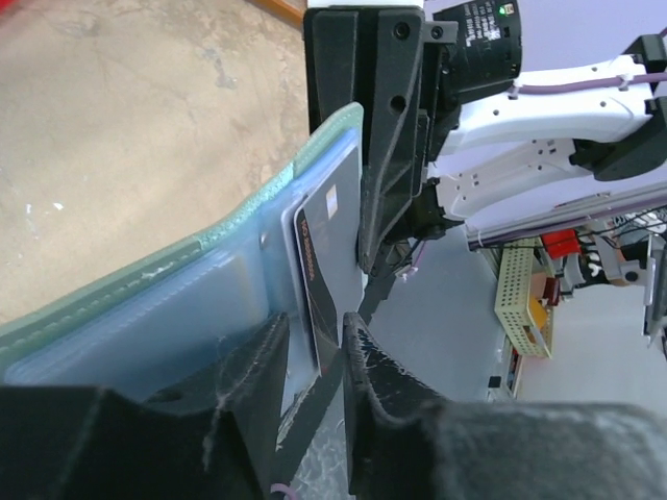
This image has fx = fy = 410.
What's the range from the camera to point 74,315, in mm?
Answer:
Approximately 85 millimeters.
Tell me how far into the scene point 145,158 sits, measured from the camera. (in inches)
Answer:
Approximately 16.8 inches.
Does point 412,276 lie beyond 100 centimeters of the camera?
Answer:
No.
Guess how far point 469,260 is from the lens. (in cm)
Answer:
Approximately 97.1 centimeters.
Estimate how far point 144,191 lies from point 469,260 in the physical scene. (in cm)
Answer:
Approximately 75.9 centimeters.
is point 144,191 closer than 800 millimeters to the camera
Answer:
Yes.
